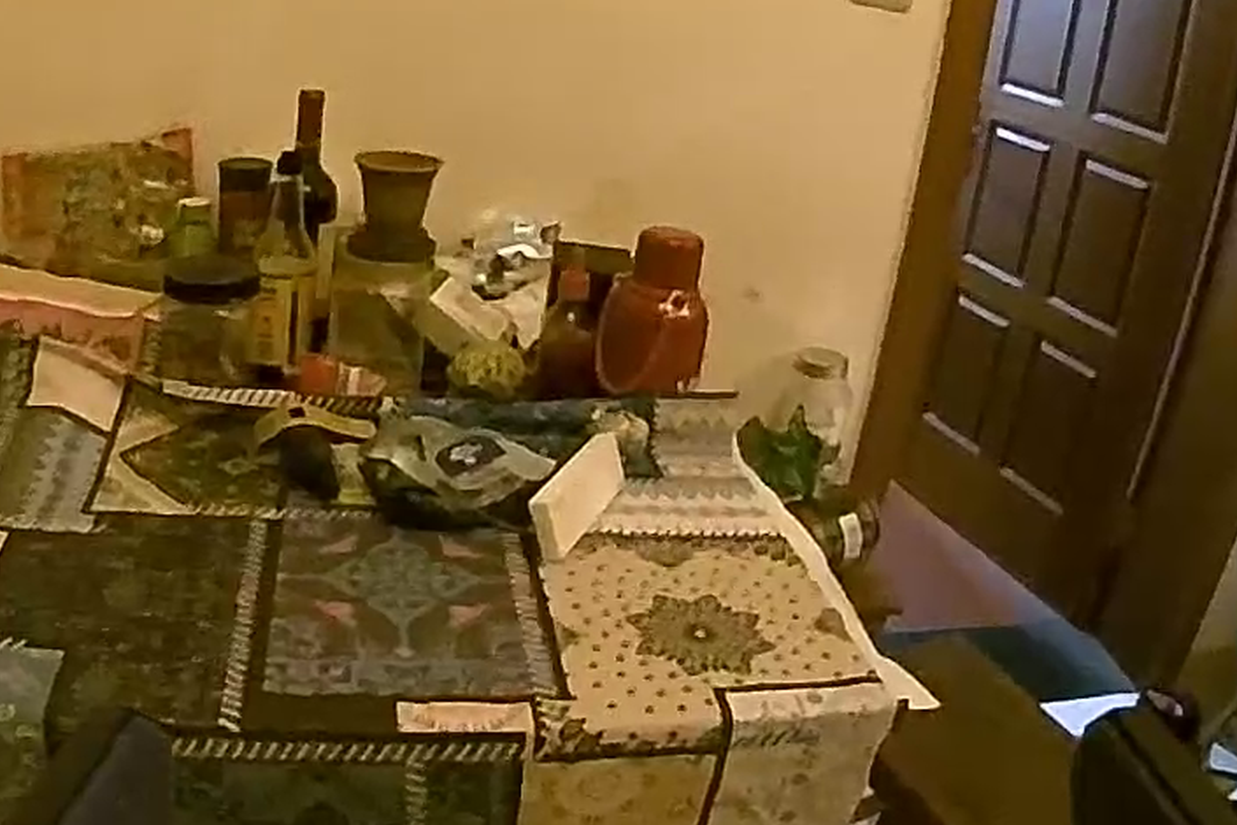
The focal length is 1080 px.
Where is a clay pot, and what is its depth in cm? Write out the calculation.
Position in the image: (655, 322)
Edges: (651, 227), (651, 394)
Span in pixels = 394 - 227 = 167 px
True span ~ 15.4 cm
Distance from the camera = focal length * true span / span in pixels = 1080 * 15.4 / 167 = 99.6 cm
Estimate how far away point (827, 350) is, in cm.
141.1
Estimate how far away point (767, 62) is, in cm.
124.0
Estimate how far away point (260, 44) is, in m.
1.099
